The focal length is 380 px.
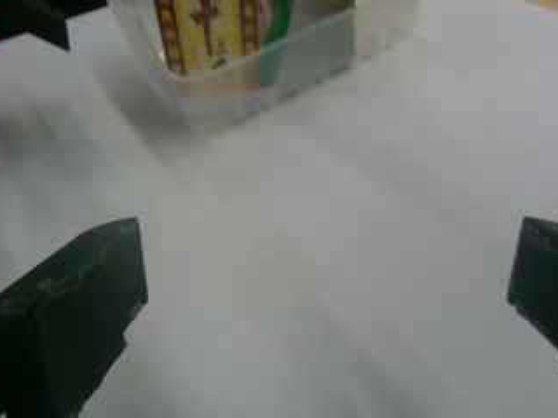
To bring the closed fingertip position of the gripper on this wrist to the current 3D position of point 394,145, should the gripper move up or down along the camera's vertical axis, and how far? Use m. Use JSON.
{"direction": "up", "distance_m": 0.048}

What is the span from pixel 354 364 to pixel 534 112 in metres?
0.211

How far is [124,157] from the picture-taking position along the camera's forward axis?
26.9 cm

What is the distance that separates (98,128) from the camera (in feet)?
0.967

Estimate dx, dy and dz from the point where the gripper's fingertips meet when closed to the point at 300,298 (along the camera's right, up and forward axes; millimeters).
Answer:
(-2, -38, 76)

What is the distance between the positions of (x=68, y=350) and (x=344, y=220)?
168mm

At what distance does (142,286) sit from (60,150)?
0.244m

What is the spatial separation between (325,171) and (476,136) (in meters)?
0.103

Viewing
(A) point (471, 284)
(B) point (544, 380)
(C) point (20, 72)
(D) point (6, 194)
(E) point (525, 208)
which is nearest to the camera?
(B) point (544, 380)

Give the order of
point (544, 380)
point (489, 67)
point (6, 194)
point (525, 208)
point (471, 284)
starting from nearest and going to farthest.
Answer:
1. point (544, 380)
2. point (471, 284)
3. point (525, 208)
4. point (6, 194)
5. point (489, 67)

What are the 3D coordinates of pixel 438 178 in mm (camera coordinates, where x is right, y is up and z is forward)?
(96, 18, 224)

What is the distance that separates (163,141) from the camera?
275 mm

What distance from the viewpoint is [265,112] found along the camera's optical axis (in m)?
0.281

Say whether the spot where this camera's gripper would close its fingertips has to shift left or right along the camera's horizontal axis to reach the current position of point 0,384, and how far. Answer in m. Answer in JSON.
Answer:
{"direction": "left", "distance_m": 0.055}

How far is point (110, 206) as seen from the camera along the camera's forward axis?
0.794 ft

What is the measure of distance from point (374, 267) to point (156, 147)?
174 millimetres

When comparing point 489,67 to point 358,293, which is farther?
point 489,67

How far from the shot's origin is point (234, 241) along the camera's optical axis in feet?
0.703

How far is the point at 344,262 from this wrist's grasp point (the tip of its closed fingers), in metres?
0.091

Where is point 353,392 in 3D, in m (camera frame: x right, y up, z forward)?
(0.031, -0.078, 0.159)

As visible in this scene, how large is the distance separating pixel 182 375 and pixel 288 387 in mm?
49

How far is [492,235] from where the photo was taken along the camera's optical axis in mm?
196

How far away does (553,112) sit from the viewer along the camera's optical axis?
0.808ft

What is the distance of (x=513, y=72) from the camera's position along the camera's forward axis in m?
0.277

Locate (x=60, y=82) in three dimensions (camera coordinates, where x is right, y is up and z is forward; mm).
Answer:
(-195, 113, 344)

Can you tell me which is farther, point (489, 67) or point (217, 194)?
point (489, 67)

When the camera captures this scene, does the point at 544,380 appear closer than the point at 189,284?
Yes
